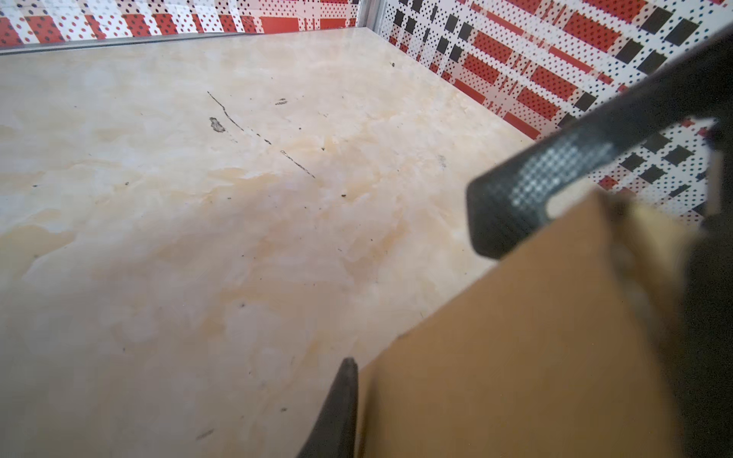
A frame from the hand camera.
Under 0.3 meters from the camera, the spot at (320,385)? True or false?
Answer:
true
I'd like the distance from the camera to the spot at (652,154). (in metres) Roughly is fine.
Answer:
approximately 0.38 meters
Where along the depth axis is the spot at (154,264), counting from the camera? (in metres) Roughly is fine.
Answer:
approximately 0.15 meters
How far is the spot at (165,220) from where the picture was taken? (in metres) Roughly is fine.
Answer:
approximately 0.17 meters
